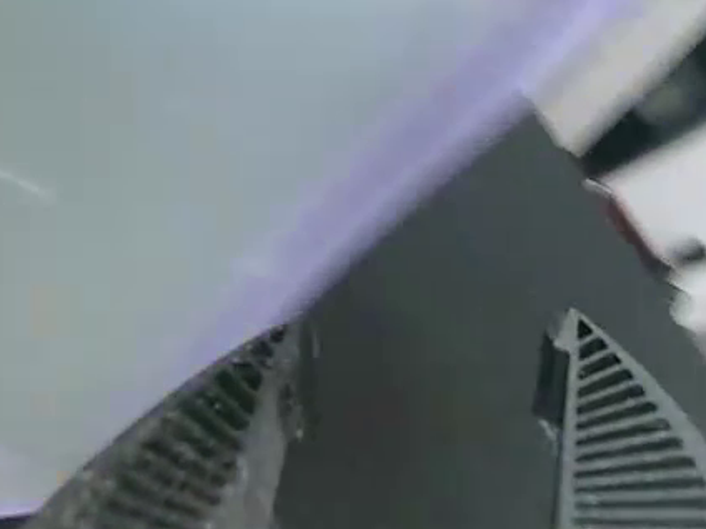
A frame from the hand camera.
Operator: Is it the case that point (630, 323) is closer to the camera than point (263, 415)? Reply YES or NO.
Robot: NO
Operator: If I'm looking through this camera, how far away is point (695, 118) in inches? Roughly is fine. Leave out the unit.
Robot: 71
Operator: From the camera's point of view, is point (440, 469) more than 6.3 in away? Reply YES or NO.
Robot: YES
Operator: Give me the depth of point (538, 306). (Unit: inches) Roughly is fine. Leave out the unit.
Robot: 16
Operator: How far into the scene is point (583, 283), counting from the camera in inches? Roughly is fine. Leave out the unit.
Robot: 17
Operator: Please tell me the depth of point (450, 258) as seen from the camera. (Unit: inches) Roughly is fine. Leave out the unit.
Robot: 15
